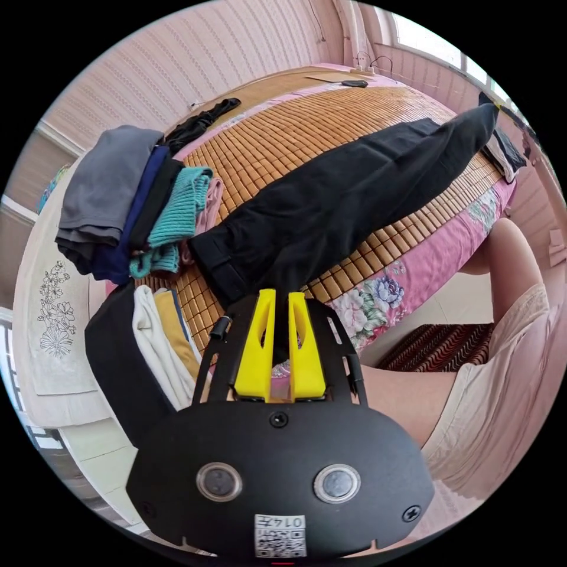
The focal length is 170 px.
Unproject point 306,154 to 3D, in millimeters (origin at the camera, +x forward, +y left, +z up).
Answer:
(391, -61, 395)

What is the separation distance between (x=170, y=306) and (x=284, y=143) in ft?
1.909

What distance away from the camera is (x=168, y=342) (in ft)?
0.886

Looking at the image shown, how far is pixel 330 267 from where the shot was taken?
298 mm

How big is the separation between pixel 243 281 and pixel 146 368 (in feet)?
0.804

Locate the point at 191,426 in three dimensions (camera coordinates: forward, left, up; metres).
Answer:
(0.041, 0.033, -0.048)

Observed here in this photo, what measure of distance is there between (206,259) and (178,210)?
12.1 cm

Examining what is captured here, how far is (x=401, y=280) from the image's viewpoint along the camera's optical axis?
0.936 feet

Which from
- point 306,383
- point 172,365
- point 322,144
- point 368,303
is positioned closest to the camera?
point 306,383

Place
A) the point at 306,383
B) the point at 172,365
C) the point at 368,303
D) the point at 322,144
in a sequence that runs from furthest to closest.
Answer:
the point at 322,144 → the point at 368,303 → the point at 172,365 → the point at 306,383

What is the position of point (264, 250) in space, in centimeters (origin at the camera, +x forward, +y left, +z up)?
(33.3, 4.3, 7.9)

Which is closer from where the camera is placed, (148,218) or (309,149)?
(148,218)

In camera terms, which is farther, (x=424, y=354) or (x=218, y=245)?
(x=424, y=354)

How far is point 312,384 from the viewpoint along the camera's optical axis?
2.47 inches

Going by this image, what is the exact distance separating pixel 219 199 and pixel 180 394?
0.474m

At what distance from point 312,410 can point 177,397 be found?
0.290 metres

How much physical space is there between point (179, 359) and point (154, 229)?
10.40 inches

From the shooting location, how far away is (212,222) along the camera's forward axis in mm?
400

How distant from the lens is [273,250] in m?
0.328

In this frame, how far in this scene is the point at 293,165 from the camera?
1.283 ft

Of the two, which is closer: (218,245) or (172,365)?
(172,365)

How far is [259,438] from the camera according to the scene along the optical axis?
0.040 meters

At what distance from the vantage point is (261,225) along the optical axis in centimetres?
33.6
